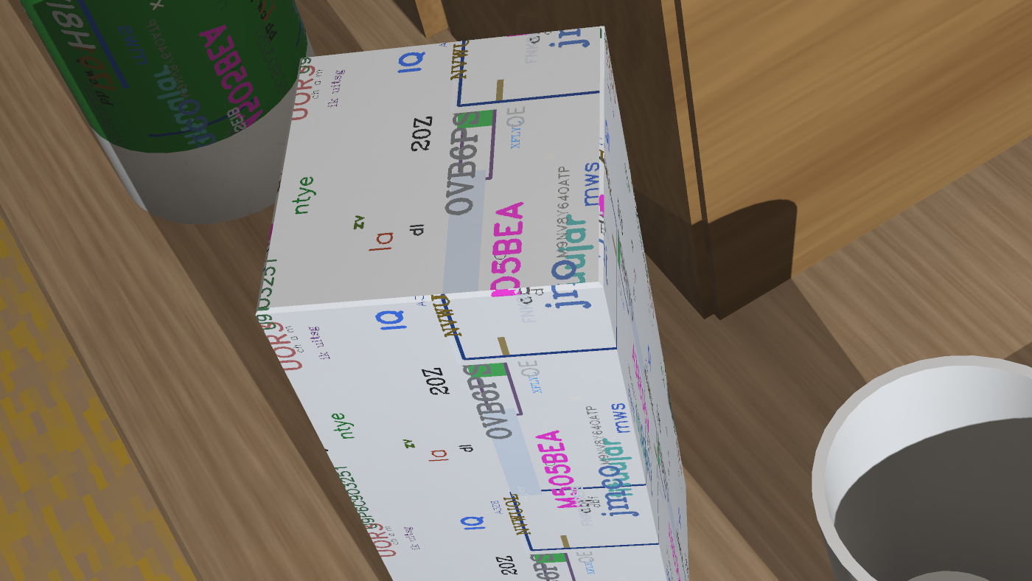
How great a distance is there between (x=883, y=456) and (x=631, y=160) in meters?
0.142

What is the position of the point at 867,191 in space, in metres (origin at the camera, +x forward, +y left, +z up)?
(0.506, -0.116, 0.033)

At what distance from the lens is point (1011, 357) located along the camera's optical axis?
482mm

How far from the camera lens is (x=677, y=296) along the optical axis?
1.706 ft

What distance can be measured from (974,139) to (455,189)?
0.274m

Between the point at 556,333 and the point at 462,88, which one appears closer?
the point at 556,333

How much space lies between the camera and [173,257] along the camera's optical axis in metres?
0.572

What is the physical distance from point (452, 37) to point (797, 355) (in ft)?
0.685

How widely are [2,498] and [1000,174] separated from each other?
1.126 metres

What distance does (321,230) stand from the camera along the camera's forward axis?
302mm

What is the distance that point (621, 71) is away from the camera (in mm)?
459

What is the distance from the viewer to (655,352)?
395 millimetres

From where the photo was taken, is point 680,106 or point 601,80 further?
point 680,106

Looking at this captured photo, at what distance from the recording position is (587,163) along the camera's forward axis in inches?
11.84

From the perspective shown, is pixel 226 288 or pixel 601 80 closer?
pixel 601 80

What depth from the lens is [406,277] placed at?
291mm

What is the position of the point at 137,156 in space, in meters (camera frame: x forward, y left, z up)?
(0.555, 0.137, 0.048)
